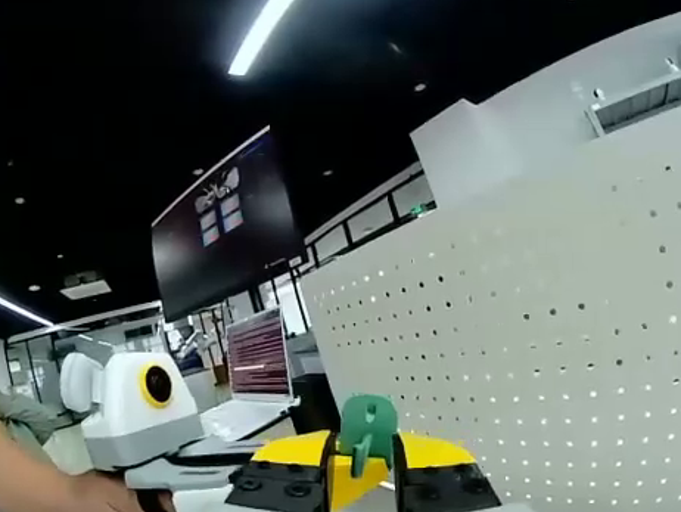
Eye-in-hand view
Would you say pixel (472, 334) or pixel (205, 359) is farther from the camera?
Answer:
Pixel (205, 359)
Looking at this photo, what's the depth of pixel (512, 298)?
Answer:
23.4cm
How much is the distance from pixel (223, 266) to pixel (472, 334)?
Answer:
64.6cm
